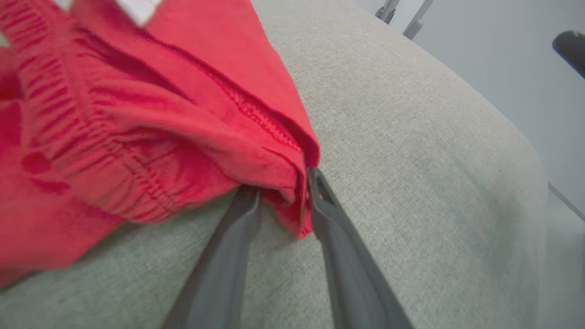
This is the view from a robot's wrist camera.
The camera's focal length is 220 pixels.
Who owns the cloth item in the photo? Can't tell from the photo
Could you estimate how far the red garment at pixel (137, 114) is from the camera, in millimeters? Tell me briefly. 67 millimetres, roughly.
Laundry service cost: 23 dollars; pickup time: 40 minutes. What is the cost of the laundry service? The laundry service costs 23 dollars.
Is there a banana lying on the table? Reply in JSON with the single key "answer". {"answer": "no"}
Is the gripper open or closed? Closed, or nearly so
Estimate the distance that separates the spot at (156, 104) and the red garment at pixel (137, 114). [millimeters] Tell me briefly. Roughly 7 millimetres in a straight line.
